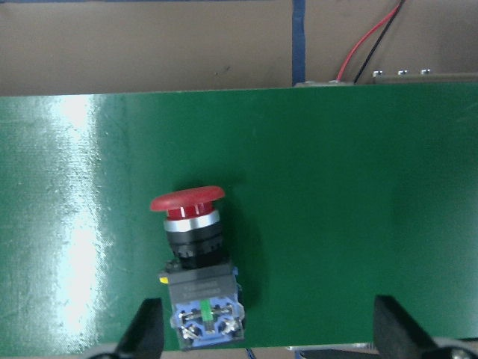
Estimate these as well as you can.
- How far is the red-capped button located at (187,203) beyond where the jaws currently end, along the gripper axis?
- 2.1cm.
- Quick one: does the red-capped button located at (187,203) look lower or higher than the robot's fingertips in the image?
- In the image, the red-capped button located at (187,203) appears higher than the robot's fingertips.
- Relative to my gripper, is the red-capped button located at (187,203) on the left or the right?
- Left for the red-capped button located at (187,203).
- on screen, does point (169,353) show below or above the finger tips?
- Point (169,353) appears below the finger tips in the frame.
